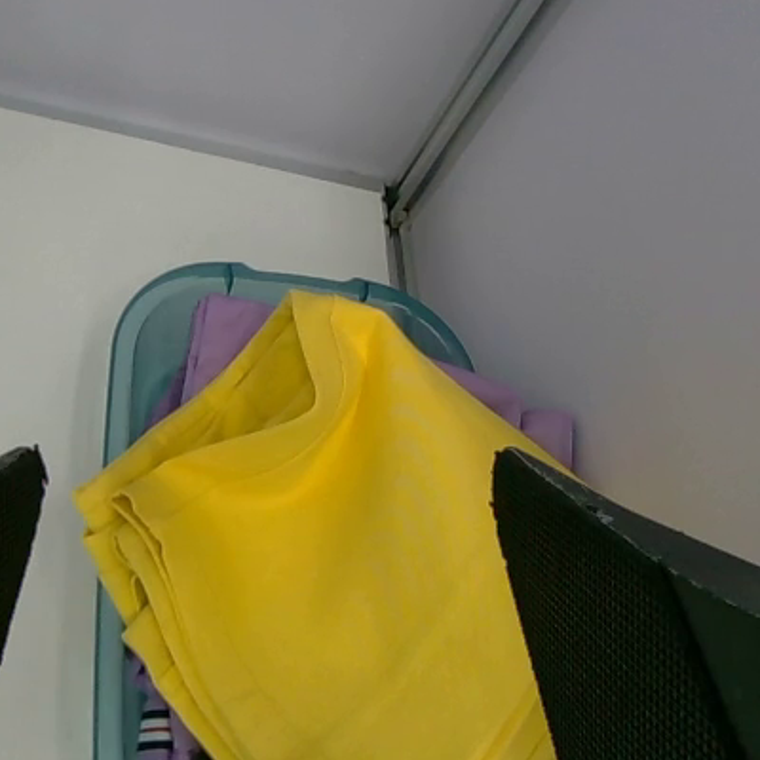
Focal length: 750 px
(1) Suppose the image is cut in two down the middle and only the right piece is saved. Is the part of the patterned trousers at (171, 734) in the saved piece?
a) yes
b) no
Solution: b
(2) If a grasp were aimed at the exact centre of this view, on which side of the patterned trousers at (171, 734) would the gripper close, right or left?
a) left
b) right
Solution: b
